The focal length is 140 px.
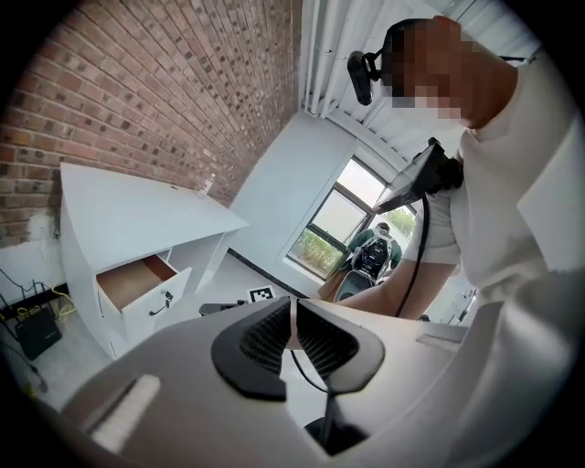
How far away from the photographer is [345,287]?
1173mm

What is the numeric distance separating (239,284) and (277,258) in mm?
727

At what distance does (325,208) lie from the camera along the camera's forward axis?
2.416 m

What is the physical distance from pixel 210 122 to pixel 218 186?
774mm

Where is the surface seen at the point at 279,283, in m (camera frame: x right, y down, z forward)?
(-0.211, 0.857, 2.170)

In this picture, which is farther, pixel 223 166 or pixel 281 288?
pixel 281 288

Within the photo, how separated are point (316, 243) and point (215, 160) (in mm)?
1983

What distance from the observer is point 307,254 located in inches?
97.62

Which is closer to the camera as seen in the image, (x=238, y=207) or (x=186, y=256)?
(x=186, y=256)

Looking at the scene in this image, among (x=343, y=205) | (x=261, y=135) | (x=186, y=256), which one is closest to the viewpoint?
(x=186, y=256)

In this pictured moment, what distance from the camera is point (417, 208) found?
2279 millimetres

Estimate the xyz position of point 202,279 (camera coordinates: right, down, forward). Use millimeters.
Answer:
(-785, 420, 1053)

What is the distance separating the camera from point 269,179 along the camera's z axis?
202.1cm

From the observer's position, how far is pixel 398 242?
2422mm

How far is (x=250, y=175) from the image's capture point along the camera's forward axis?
2016mm

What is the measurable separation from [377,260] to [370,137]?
2039 millimetres

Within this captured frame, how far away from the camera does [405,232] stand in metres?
2.402
